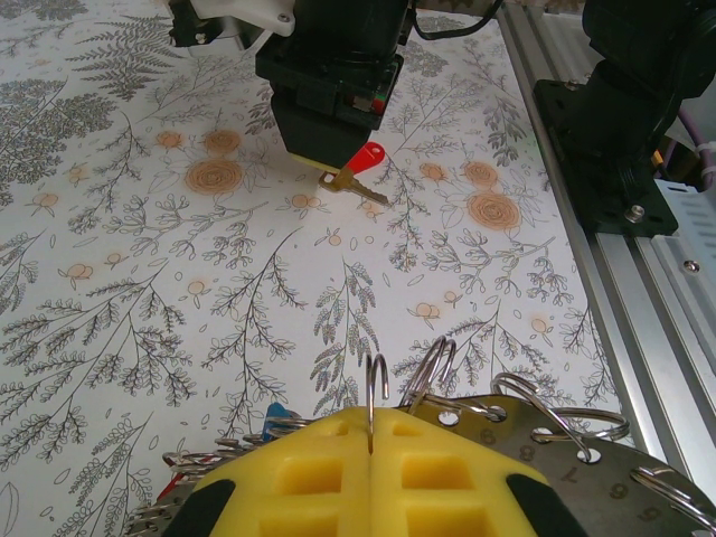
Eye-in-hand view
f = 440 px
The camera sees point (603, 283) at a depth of 0.286 m.
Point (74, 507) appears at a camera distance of 0.179 m.
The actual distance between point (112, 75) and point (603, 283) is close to 0.427 m.
